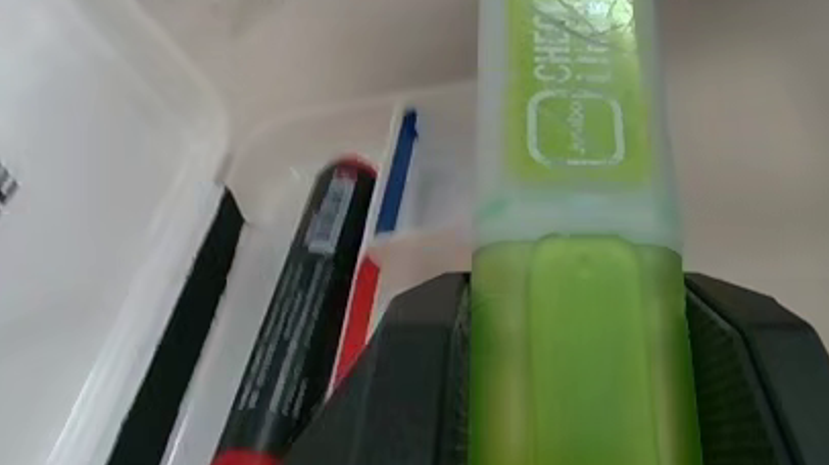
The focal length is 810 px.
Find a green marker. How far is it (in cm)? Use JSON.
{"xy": [587, 451], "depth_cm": 8.3}
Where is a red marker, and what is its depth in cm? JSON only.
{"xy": [290, 364], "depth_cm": 15.8}
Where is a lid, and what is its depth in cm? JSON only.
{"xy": [33, 308], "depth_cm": 15.6}
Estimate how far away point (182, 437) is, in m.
0.174
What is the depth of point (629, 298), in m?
0.092
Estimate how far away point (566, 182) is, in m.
0.102
